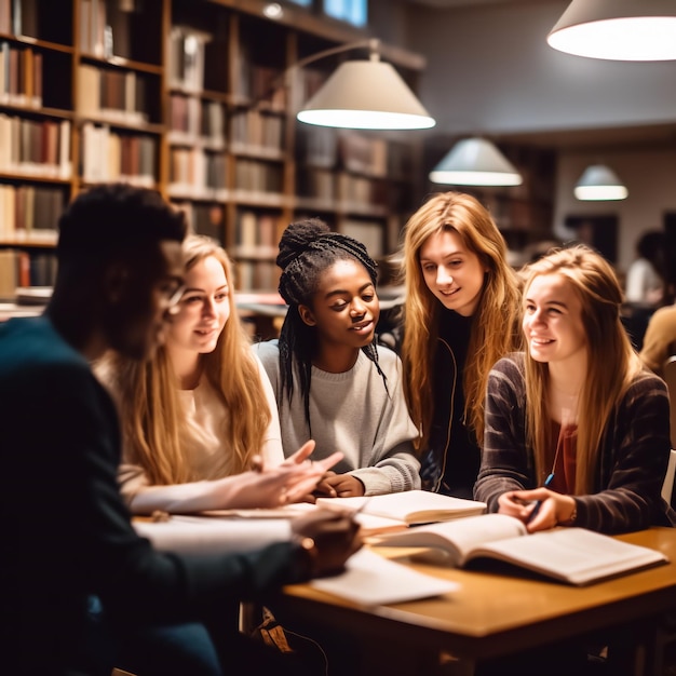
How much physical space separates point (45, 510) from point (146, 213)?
458 millimetres

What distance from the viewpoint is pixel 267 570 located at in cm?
144

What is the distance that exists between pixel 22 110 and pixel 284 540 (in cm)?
428

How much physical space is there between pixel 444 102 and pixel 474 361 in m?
6.46

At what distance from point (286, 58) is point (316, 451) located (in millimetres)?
5275

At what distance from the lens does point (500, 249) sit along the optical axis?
2.72 m

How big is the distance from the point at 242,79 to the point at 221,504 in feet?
17.7

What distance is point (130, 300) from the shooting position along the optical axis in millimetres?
1415

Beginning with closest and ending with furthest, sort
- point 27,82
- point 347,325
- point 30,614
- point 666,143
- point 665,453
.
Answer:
point 30,614 → point 665,453 → point 347,325 → point 27,82 → point 666,143

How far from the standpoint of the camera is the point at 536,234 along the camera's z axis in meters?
9.02

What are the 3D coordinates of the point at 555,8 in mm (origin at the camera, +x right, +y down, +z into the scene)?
(1790, -2713, 8148)

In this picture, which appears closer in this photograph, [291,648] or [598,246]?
[291,648]

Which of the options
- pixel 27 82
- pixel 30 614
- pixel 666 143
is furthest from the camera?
pixel 666 143

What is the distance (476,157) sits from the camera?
626 cm

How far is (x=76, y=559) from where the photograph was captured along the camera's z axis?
131cm

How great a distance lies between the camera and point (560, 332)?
203 centimetres

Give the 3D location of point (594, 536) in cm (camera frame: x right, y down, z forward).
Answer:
(45, 35, 175)

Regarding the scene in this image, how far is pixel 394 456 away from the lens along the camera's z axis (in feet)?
7.94

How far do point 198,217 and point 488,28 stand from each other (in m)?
3.51

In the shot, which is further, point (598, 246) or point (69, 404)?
point (598, 246)

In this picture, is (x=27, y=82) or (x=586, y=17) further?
(x=27, y=82)

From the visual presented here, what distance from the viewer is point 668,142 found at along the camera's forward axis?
827 centimetres

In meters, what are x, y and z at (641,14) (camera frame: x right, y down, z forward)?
(0.65, -0.69, 2.11)
